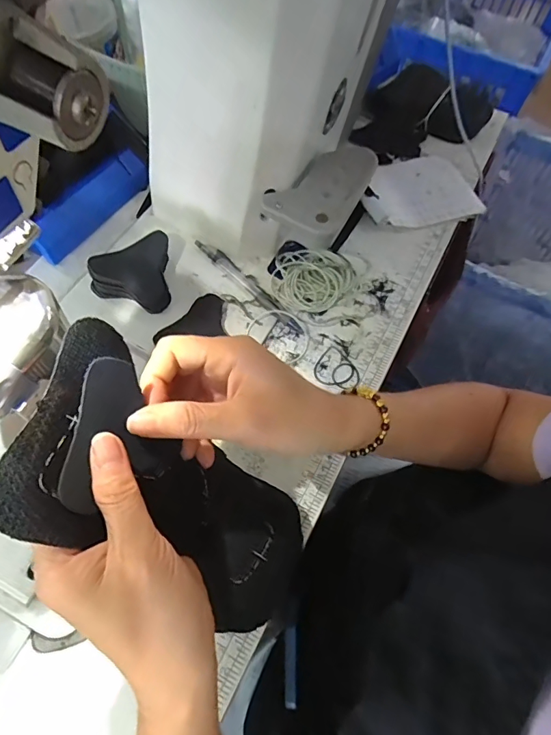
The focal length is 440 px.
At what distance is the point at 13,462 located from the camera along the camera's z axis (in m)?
0.181

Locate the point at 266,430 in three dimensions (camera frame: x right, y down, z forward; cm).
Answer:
(-0.5, 3.3, 23.0)

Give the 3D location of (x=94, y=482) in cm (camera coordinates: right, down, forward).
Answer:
(-8.2, 5.2, 19.8)

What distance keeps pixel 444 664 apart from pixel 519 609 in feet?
0.146

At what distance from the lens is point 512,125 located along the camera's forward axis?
83.7 cm

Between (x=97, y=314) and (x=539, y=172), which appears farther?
(x=539, y=172)

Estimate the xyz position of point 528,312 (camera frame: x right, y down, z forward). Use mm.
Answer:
(385, -83, 687)

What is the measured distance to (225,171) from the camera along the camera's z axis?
0.375 m

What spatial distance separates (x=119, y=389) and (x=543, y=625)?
0.220 meters

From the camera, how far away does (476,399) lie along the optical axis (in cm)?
35.7

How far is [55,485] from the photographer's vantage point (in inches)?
7.53

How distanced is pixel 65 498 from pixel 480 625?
20.1 cm

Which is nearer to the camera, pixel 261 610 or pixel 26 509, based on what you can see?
pixel 26 509

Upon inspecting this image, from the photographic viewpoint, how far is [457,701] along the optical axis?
0.195m

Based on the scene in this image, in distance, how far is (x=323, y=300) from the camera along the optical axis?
45.2 centimetres

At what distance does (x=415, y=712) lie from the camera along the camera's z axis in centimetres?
20.7

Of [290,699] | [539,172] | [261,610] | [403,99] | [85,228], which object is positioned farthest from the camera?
[539,172]

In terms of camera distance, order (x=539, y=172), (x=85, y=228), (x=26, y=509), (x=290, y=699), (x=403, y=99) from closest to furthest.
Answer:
(x=26, y=509) < (x=290, y=699) < (x=85, y=228) < (x=403, y=99) < (x=539, y=172)

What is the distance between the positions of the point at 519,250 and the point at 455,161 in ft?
1.777

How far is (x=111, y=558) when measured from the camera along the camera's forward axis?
0.618 feet

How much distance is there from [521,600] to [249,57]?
34.6 centimetres

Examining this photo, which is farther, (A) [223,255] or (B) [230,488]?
(A) [223,255]

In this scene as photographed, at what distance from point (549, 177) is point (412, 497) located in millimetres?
812
